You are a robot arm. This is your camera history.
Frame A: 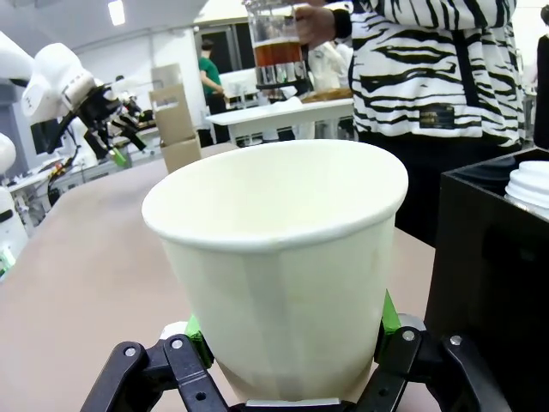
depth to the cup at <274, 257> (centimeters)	6.8
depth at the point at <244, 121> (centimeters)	173.4
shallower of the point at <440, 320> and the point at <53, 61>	point at <440, 320>
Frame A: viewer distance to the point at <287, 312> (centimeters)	7.6
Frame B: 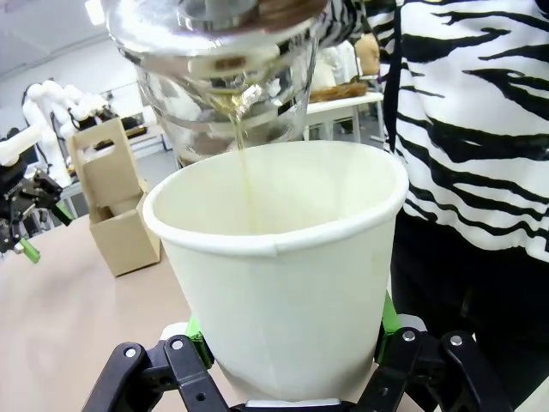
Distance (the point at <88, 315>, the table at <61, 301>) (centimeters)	8.7
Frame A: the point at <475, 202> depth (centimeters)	11.9
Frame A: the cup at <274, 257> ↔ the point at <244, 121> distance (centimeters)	175.7
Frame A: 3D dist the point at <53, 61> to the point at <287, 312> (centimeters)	70.8
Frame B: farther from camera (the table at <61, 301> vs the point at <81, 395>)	table at <61, 301>
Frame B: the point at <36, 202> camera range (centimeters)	38.2
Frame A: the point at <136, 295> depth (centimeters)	32.5
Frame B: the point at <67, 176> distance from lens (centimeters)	179.4
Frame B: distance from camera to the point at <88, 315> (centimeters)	36.5
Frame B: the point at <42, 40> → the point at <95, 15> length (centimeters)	100.7
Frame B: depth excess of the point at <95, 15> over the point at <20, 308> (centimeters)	287.8
